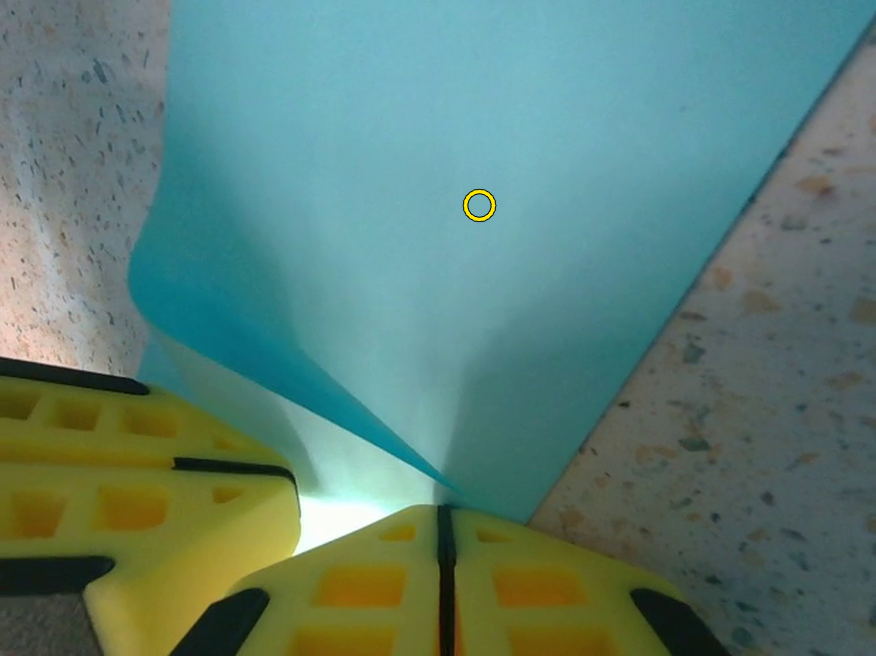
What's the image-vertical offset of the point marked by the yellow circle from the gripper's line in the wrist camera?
Should be 5.6 centimetres up.
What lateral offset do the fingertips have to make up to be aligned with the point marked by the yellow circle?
0.4 centimetres right to line up with the point marked by the yellow circle.
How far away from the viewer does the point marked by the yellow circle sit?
That's 7.1 centimetres.
